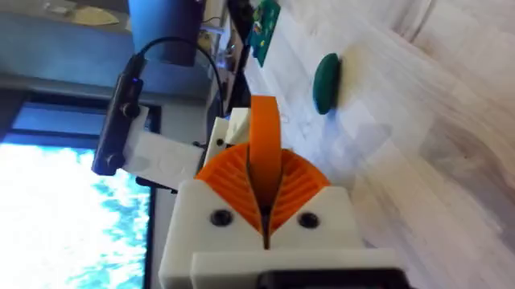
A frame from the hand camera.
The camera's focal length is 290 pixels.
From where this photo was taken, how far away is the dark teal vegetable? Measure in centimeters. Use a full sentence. The distance between the lens and the dark teal vegetable is 43.9cm.
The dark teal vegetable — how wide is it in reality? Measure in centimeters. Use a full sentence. Measured across, the dark teal vegetable comes to 4.0cm.
